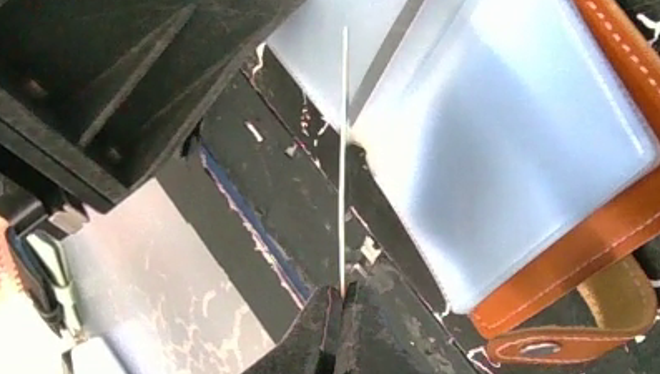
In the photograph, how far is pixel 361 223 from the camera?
26.9cm

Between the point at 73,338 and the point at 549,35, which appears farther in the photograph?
the point at 73,338

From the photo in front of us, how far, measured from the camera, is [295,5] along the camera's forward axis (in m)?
0.214

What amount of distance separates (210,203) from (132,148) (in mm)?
164

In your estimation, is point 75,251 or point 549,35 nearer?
point 549,35

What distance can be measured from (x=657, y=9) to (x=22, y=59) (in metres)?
0.147

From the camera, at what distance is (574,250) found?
176 millimetres

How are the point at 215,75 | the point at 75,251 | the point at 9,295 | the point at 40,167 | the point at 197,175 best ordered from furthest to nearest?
1. the point at 9,295
2. the point at 75,251
3. the point at 197,175
4. the point at 215,75
5. the point at 40,167

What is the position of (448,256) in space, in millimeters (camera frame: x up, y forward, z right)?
(-21, 209, 35)

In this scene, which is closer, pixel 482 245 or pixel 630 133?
pixel 630 133

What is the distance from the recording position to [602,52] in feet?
0.501

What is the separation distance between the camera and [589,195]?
0.159 meters

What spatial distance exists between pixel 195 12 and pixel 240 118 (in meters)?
0.126

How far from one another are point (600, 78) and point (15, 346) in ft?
3.125

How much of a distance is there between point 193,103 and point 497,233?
9.3 centimetres

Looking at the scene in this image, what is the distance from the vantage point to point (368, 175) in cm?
25.4

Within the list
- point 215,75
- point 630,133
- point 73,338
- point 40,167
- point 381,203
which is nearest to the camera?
point 630,133

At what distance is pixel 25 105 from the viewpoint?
174 mm

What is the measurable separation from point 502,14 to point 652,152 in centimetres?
4.8

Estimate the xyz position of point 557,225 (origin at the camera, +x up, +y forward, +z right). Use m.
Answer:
(-0.009, 0.171, 0.055)

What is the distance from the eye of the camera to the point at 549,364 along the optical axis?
20.9 cm

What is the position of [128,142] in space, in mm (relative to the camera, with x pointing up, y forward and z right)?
(12, 206, -56)

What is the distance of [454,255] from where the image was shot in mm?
206
